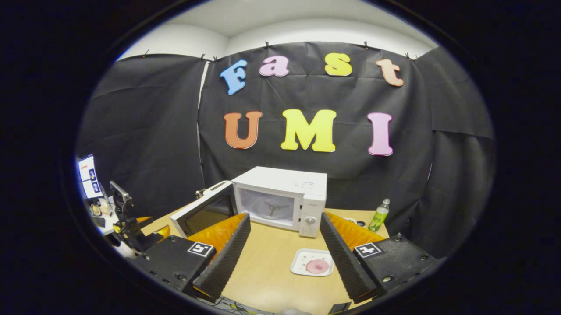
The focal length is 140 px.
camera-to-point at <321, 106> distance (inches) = 32.0
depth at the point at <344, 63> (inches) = 26.7
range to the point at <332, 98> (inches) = 30.5
